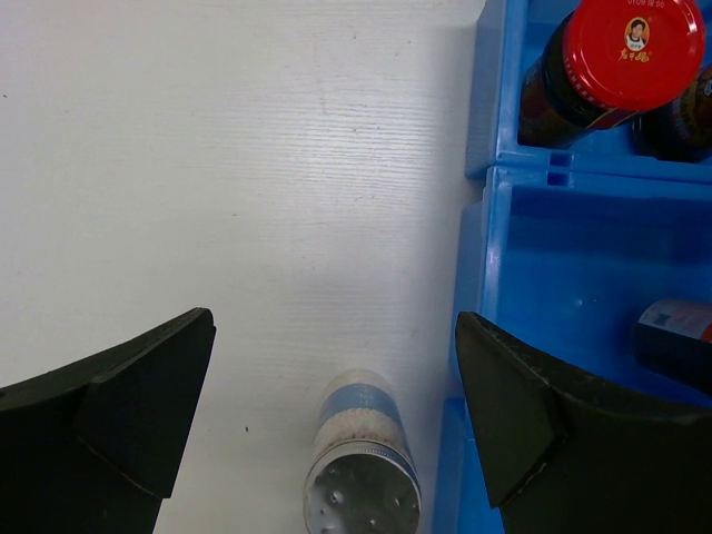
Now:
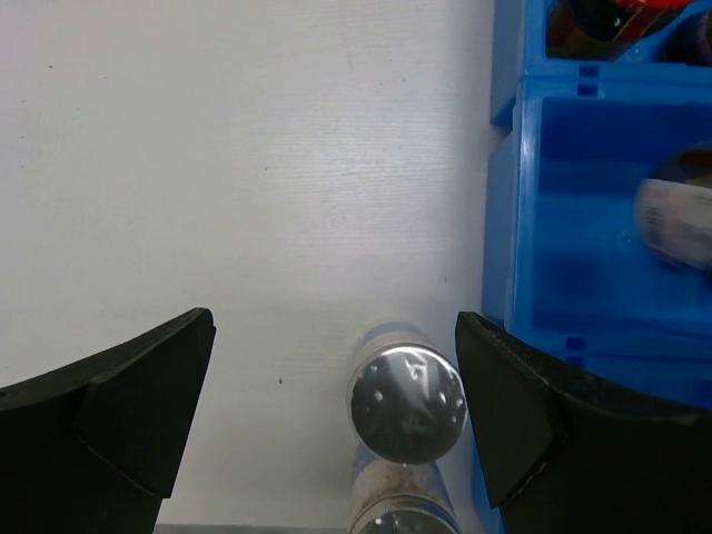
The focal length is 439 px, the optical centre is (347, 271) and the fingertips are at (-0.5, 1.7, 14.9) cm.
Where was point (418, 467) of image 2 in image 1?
out of view
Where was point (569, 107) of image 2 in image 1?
[538, 193]
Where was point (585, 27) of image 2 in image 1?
[559, 110]
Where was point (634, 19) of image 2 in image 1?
[606, 116]
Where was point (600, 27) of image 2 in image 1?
[574, 114]
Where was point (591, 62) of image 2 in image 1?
[562, 150]
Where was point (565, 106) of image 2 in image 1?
[535, 192]
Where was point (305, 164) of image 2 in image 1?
[274, 211]
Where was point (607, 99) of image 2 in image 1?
[576, 189]
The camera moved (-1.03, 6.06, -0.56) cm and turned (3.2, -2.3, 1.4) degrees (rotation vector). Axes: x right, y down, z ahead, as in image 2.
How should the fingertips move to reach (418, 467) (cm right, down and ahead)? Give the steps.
In image 1: out of view, so can't triangulate
Depth ≈ 24.8 cm
Right of the camera ≈ 4.1 cm
Down from the camera ≈ 11.2 cm
From the fingertips = (right, down, depth) - fingertips = (4.1, 11.2, 24.8) - (-0.5, 1.7, 14.9) = (4.6, 9.5, 9.9) cm
Between the fingers? no
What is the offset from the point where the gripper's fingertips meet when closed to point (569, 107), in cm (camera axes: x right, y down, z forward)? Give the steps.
In image 1: (538, 193)
Lens distortion: small
Corrected for the turn = (538, 193) rotated by (-3.2, 2.3, -1.4) degrees = (556, 212)
Parallax in y = 212 - 107 = 105 px
Pixels from centre = 212 - 271 = -59 px
Depth = (focal length * move down - pixels from centre * move ahead) / parallax = (439 * 6.06 - (-59) * (-0.56)) / 105 = (2660.34 - 33.04) / 105 = 2627.3 / 105 = 25.0 cm
Right of the camera ≈ 12.8 cm
Down from the camera ≈ -9.5 cm
From the fingertips = (right, down, depth) - fingertips = (12.8, -9.5, 25.0) - (-0.5, 1.7, 14.9) = (13.3, -11.2, 10.1) cm
Between the fingers? no
